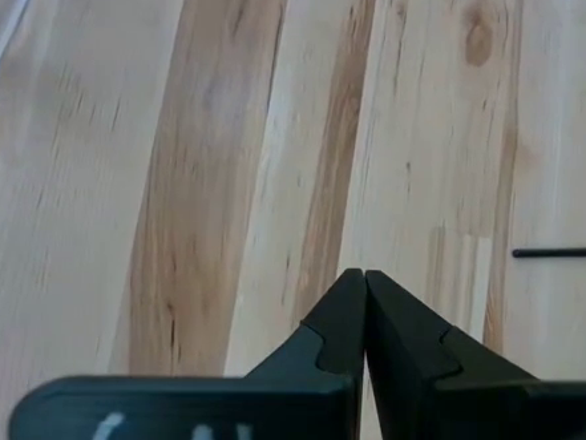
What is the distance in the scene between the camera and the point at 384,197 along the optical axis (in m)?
0.21

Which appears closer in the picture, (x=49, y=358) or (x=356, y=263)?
(x=49, y=358)

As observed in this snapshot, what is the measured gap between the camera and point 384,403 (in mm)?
83

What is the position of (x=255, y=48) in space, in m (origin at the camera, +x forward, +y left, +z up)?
(0.195, 0.016, 0.077)

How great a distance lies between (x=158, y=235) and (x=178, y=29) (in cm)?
8.7

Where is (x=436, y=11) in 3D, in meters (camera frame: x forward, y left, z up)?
(0.224, -0.077, 0.112)

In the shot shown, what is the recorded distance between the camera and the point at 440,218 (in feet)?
0.71

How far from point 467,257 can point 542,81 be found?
119 mm

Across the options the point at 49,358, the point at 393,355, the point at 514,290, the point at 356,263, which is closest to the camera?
the point at 393,355

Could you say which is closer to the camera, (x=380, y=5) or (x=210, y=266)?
(x=210, y=266)

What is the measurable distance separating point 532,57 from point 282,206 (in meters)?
0.18

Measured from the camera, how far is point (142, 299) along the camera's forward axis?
17.5 centimetres

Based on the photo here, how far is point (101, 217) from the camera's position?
17.3 cm

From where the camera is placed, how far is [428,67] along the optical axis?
0.22 m

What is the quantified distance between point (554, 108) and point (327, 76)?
0.15m

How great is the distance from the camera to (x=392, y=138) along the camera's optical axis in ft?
0.69

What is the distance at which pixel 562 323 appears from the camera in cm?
23.4

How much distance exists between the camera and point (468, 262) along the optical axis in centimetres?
21.9

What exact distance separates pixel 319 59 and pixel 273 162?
56 millimetres

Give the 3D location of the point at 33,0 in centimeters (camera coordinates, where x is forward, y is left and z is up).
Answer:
(17.2, 9.8, 8.4)

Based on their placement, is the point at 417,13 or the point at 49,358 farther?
the point at 417,13

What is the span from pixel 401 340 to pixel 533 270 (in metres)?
0.20

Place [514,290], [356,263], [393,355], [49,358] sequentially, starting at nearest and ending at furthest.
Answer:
[393,355], [49,358], [356,263], [514,290]
